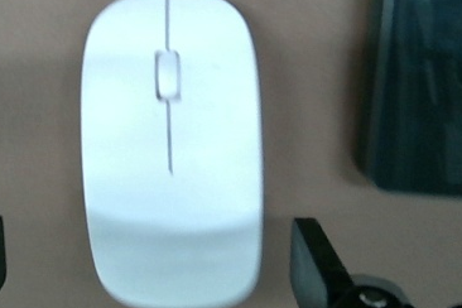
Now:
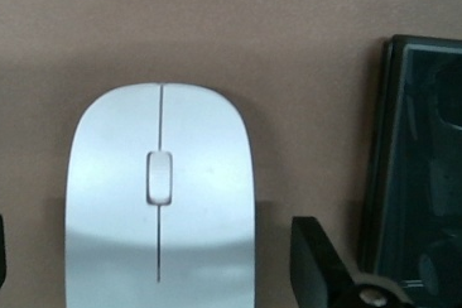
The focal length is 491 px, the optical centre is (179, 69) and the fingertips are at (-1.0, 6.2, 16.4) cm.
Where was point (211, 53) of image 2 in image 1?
out of view
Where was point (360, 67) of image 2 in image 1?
out of view
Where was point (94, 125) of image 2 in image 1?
[103, 30]
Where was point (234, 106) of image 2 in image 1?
[235, 8]
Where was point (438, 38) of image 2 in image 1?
out of view
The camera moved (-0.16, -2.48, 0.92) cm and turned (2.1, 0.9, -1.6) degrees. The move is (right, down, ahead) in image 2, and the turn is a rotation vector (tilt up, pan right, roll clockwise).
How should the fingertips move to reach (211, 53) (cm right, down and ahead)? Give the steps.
Same point in image 1: out of view, so can't triangulate
Depth: about 15.9 cm
Right of the camera = (x - centre x) * depth / focal length = (211 - 179) * 15.9 / 491 = 1.0 cm
Down from the camera = (y - centre y) * depth / focal length = (53 - 69) * 15.9 / 491 = -0.5 cm
Offset = (right, down, depth) - fingertips = (1.0, -0.5, 15.9) - (-1.0, 6.2, 16.4) = (2.0, -6.7, -0.5) cm
Between the fingers? no
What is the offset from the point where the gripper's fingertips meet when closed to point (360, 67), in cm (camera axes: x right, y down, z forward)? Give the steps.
Same point in image 1: out of view, so can't triangulate
Depth: about 15.7 cm
Right of the camera = (x - centre x) * depth / focal length = (360 - 179) * 15.7 / 491 = 5.8 cm
Down from the camera = (y - centre y) * depth / focal length = (67 - 69) * 15.7 / 491 = -0.1 cm
Offset = (right, down, depth) - fingertips = (5.8, -0.1, 15.7) - (-1.0, 6.2, 16.4) = (6.8, -6.3, -0.7) cm
Between the fingers? no
